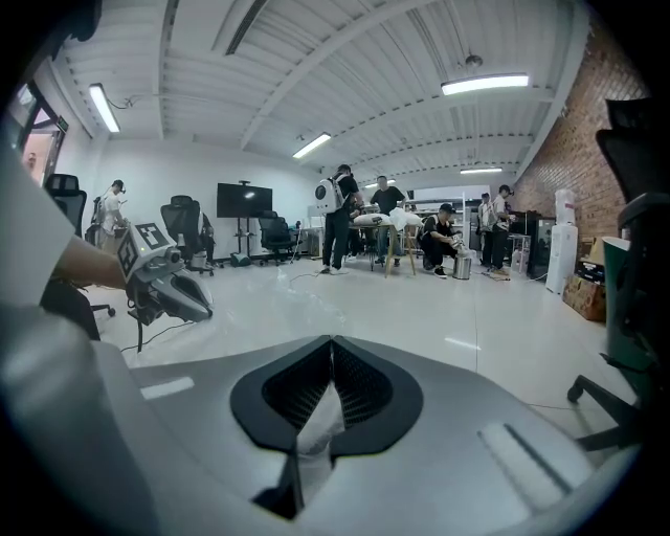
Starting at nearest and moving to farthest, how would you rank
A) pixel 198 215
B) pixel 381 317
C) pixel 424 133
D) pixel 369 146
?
pixel 381 317 → pixel 198 215 → pixel 424 133 → pixel 369 146

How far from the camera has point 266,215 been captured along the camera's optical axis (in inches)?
125.85

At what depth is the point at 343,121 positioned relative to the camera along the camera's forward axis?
2.53m

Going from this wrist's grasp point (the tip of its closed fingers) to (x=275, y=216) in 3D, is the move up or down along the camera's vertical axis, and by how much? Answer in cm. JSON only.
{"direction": "up", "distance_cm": 111.1}

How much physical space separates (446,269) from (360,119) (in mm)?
3255

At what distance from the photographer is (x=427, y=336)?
2.419 feet

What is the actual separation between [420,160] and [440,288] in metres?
4.25

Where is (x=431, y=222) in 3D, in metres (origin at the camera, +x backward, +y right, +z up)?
(-2.098, 1.445, 0.612)

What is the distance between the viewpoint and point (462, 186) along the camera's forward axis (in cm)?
411.8

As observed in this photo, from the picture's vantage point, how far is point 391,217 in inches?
74.40

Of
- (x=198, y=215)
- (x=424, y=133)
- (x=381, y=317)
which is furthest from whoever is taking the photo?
(x=424, y=133)

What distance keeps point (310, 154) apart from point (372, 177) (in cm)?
254.1

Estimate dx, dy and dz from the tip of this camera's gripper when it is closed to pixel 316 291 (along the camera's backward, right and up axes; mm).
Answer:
(-1409, -169, -221)

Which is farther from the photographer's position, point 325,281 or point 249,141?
point 249,141

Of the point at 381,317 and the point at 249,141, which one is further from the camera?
the point at 249,141

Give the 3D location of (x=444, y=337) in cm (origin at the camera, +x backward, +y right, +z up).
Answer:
(-70.7, 59.3, -40.1)

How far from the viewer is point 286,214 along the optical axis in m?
4.06

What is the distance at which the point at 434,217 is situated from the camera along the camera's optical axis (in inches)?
84.06

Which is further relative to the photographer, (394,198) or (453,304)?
(394,198)

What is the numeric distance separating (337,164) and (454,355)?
17.508 ft

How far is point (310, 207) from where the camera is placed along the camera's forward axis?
448.7 cm

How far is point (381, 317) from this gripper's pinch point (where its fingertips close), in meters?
0.98

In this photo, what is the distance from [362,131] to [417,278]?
305.0 centimetres

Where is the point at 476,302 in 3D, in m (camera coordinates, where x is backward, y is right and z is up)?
(-1.088, 1.245, -0.338)

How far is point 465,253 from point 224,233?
4.39m

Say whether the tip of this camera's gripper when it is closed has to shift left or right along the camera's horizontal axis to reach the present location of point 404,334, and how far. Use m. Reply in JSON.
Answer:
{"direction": "right", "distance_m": 0.389}

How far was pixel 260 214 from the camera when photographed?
3.21 meters
